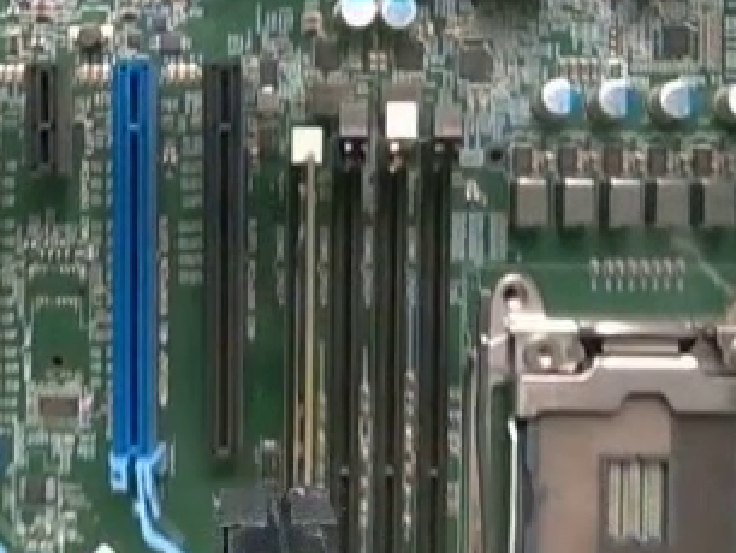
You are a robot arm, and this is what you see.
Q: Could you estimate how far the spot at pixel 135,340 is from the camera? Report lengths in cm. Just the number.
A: 21.6
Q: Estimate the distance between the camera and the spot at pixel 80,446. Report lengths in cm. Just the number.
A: 22.3
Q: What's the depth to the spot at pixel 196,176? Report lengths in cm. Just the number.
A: 22.0
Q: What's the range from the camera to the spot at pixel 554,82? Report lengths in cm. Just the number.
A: 21.9
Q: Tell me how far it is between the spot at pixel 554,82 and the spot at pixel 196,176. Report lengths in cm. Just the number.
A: 8.4
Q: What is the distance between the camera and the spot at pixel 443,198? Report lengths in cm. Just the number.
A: 22.3
